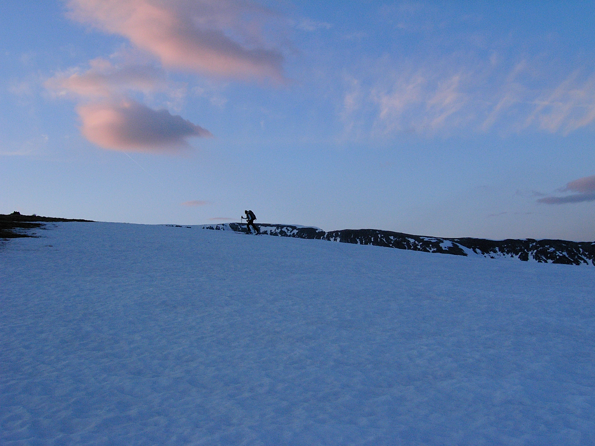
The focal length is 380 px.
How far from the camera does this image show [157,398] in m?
6.88

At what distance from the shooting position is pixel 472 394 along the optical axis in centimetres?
719

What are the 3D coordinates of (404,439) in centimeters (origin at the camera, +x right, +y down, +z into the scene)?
(163, 330, 574)

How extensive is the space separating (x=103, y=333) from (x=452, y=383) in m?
8.50

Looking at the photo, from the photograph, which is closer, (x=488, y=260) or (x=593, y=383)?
(x=593, y=383)

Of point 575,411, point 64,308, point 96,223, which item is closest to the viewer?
point 575,411

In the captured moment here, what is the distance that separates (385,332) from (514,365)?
125 inches

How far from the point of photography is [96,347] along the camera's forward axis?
9031 mm

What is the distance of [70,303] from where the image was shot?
12.0 meters

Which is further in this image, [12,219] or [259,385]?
[12,219]

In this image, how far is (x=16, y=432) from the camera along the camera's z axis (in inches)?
231

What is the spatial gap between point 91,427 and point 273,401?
2.97 metres

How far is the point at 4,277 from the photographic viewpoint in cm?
1455

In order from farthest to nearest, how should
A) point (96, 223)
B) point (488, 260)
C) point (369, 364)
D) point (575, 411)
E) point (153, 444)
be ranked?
point (96, 223) > point (488, 260) > point (369, 364) > point (575, 411) > point (153, 444)

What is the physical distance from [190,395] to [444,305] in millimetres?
9691

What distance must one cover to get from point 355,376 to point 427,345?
110 inches

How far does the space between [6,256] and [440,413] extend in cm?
1983

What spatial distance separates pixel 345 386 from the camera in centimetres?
739

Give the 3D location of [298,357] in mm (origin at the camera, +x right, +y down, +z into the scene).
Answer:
(13, 3119, 8727)

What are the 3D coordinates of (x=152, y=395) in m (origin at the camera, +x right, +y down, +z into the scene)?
(-2.71, 3.21, 7.02)

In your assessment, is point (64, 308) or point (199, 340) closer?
point (199, 340)

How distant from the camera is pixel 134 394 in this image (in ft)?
23.1

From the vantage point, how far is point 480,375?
8016mm
